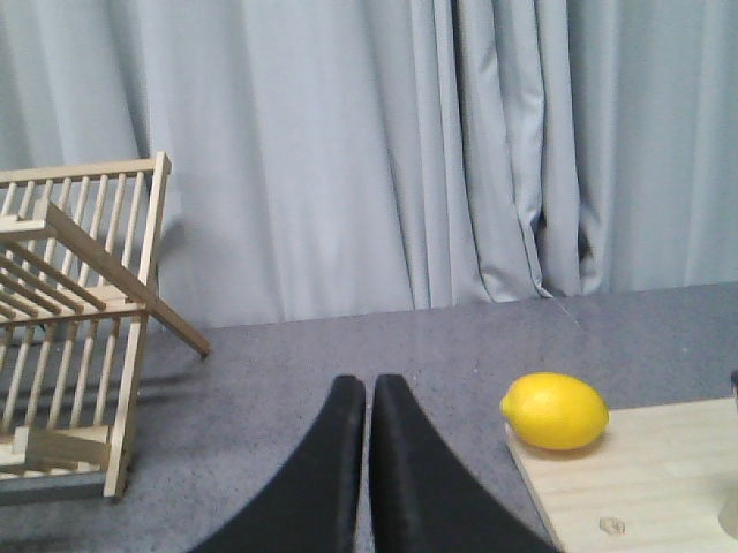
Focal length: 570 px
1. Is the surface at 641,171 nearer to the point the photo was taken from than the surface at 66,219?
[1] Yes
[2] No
[2] No
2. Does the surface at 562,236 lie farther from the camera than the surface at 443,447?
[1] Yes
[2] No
[1] Yes
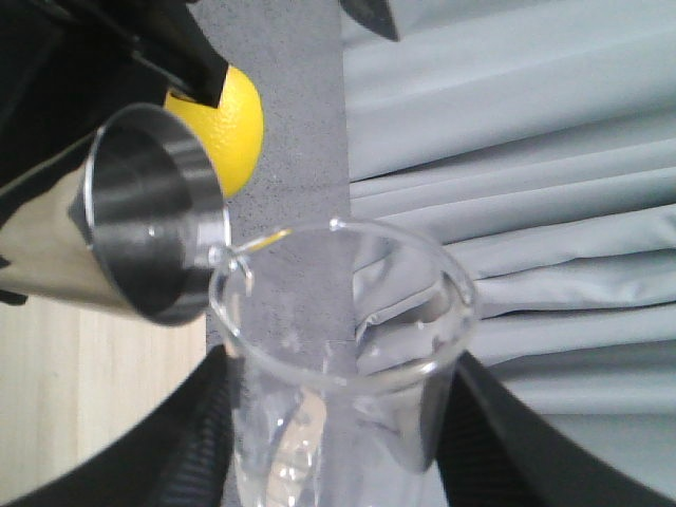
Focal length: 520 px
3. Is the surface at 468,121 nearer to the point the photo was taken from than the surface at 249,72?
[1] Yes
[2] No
[2] No
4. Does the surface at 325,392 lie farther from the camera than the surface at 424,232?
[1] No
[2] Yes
[1] No
